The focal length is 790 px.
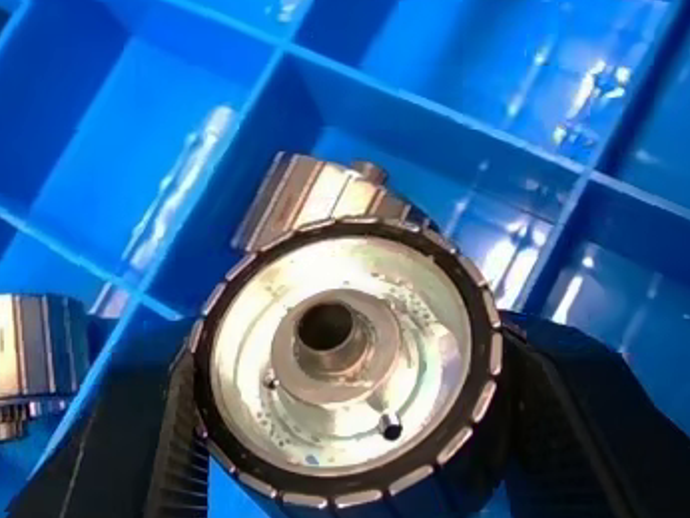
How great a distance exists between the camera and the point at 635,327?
151 millimetres

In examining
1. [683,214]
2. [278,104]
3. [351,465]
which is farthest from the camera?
[278,104]

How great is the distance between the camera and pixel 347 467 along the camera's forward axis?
0.086m

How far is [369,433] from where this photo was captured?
0.285ft

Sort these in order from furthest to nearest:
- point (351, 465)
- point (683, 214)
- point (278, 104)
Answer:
point (278, 104), point (683, 214), point (351, 465)

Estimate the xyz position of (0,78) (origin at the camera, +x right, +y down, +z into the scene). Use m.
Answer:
(-0.074, -0.039, 0.163)

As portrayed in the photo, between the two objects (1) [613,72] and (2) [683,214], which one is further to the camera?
(1) [613,72]

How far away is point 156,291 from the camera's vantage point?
0.141 meters

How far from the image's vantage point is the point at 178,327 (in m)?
0.099

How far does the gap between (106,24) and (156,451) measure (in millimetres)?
135

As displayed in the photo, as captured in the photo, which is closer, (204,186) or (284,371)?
(284,371)

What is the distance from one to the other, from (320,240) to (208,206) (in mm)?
52

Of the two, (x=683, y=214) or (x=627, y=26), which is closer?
(x=683, y=214)

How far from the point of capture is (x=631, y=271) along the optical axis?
0.153 meters

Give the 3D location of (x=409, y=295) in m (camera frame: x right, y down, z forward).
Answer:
(0.007, 0.004, 0.093)

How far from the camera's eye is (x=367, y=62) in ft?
0.574

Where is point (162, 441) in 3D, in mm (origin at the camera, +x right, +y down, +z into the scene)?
(-18, 18, 78)

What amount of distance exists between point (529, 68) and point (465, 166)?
0.103 ft

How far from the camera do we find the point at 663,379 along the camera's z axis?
0.148 metres

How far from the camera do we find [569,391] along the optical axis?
3.19 inches

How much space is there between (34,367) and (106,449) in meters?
0.082

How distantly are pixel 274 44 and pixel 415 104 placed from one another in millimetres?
31

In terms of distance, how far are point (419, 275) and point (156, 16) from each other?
10.6 cm
